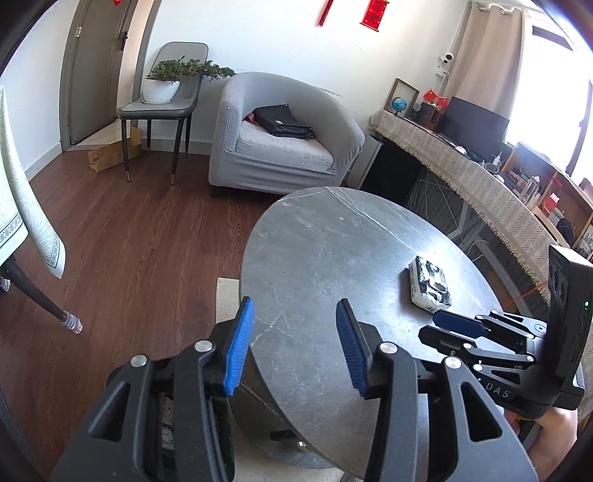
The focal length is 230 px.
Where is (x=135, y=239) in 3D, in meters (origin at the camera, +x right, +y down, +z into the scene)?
(-0.662, -0.027, 0.785)

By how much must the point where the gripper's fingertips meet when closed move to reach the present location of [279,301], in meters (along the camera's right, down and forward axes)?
(-0.013, 0.013, 0.063)

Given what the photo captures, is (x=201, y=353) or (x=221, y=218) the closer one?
(x=201, y=353)

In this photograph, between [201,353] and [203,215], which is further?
[203,215]

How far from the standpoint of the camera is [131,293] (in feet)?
2.039

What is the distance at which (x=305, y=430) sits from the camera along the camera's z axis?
117 mm

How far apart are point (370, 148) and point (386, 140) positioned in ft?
0.437

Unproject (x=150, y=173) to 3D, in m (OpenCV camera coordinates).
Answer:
(-0.879, -0.443, 1.143)

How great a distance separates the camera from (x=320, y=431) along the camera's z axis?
0.389 ft

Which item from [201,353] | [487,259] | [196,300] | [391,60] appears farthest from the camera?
[391,60]

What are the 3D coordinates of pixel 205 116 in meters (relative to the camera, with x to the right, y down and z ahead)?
(-0.599, -0.877, 1.280)

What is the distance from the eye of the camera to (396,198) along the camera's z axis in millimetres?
1687

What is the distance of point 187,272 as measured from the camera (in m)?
0.771

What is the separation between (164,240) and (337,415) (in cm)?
91.9

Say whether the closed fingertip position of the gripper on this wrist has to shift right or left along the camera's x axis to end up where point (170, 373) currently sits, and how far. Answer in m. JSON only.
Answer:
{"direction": "left", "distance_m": 0.046}

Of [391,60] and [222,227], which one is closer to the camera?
[222,227]

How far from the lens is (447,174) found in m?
0.918

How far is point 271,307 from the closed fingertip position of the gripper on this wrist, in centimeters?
6.2

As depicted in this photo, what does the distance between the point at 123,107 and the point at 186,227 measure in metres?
0.787

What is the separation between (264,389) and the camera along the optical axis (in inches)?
5.44

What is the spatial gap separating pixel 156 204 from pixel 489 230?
1729 mm

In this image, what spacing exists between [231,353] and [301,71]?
162.6 centimetres

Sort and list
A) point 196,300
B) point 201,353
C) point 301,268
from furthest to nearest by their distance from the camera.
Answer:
point 196,300
point 301,268
point 201,353

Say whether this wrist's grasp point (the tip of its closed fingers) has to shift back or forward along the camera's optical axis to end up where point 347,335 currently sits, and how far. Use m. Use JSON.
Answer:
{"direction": "back", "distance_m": 0.036}

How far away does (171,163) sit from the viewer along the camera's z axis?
50.45 inches

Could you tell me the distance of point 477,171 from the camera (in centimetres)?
74.1

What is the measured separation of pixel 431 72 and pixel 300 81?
1108 millimetres
